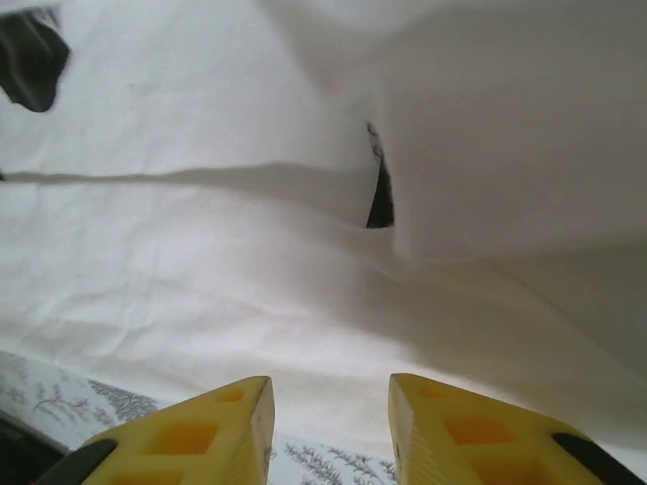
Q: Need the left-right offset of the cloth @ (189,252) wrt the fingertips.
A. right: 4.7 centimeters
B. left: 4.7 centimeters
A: B
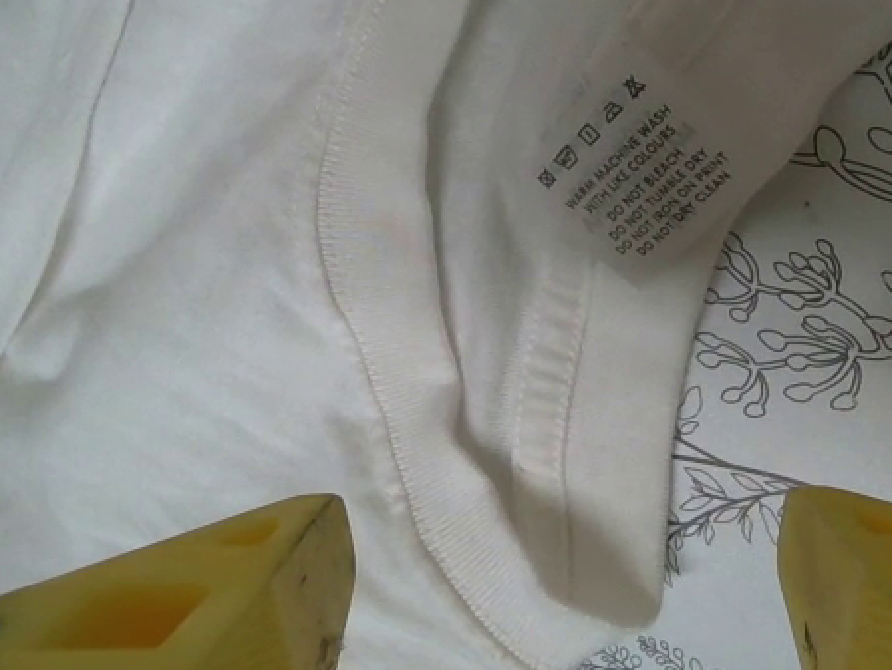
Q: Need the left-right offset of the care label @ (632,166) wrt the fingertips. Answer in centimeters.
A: right: 1.0 centimeters
